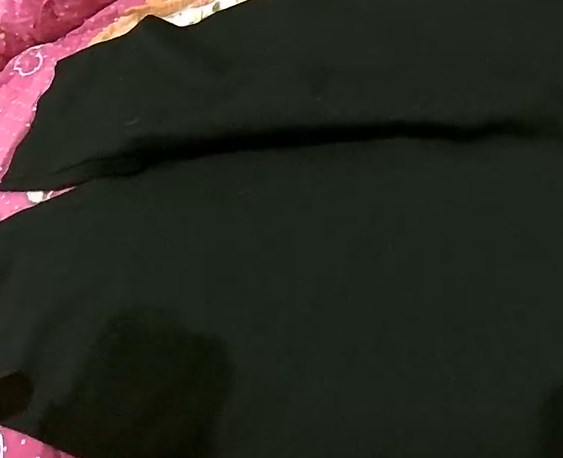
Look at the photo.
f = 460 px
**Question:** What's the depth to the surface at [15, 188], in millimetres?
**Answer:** about 385 millimetres

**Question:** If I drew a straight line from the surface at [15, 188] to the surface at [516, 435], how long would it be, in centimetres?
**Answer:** about 43.8 centimetres

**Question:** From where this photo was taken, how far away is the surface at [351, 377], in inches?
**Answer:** about 7.3 inches

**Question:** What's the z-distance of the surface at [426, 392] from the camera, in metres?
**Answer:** about 0.170 metres

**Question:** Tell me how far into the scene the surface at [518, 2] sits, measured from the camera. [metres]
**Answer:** about 0.258 metres

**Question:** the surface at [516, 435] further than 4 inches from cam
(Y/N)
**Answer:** Y

